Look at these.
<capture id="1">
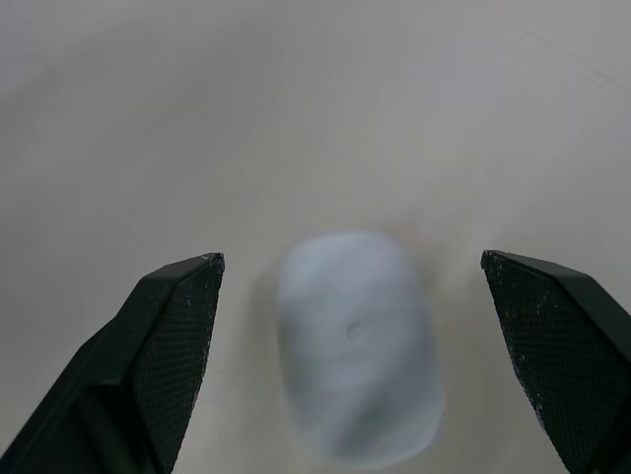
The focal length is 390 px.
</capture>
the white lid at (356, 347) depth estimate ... 9.7cm.
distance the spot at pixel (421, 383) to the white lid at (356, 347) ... 1.7cm.
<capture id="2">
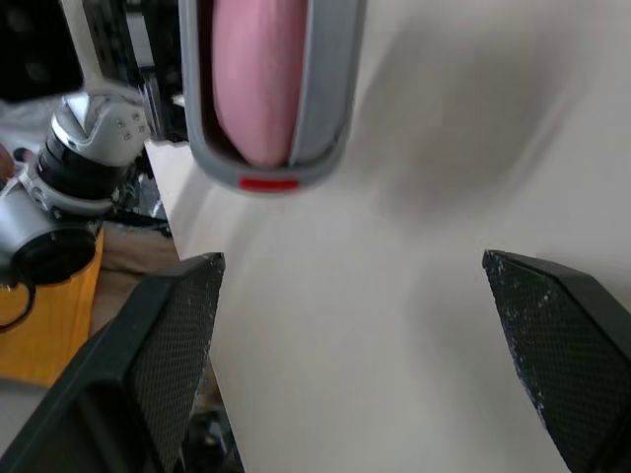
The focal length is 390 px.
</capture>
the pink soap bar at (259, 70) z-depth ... 7.5cm.
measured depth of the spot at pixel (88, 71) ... 16.5cm.
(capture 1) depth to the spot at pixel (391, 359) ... 9.5cm.
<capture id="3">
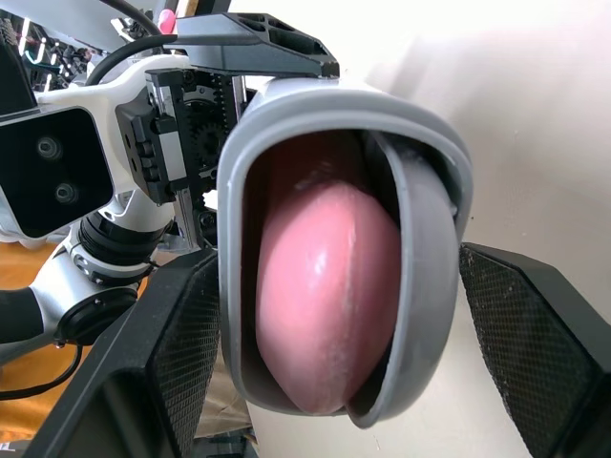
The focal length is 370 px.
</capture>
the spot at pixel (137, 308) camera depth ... 6.5cm.
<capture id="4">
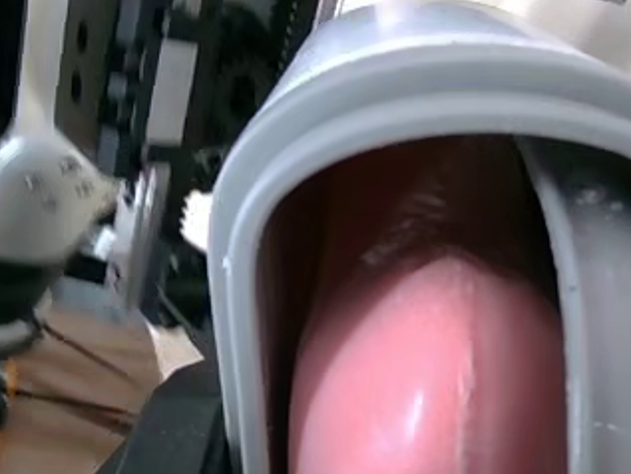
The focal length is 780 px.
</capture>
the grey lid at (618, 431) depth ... 5.3cm.
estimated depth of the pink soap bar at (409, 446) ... 5.4cm.
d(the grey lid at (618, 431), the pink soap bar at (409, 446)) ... 1.5cm.
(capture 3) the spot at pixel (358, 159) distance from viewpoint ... 7.2cm.
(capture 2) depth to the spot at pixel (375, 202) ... 16.5cm.
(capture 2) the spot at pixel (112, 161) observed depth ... 30.2cm.
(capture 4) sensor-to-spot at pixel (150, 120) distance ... 15.2cm.
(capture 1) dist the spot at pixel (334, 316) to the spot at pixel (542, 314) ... 4.7cm.
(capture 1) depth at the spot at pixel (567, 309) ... 6.7cm.
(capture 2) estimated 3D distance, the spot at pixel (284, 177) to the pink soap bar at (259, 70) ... 2.5cm.
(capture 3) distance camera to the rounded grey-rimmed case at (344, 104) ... 5.7cm.
